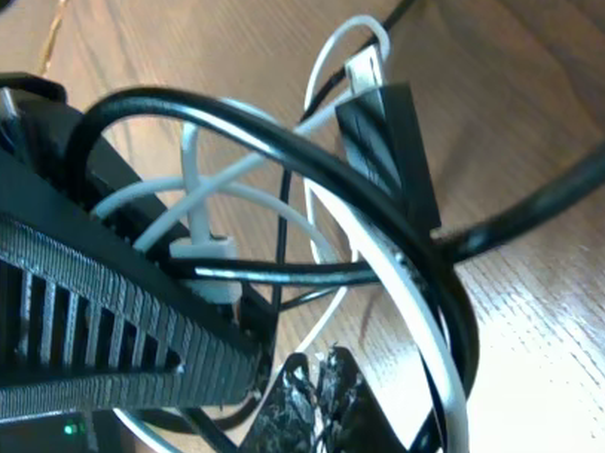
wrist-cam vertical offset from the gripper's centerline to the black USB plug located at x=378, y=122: 5.3 centimeters up.
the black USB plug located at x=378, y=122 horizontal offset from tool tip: 1.3 centimeters right.
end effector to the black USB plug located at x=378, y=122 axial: 1.2 centimeters.
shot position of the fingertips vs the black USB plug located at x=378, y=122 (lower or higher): Lower.
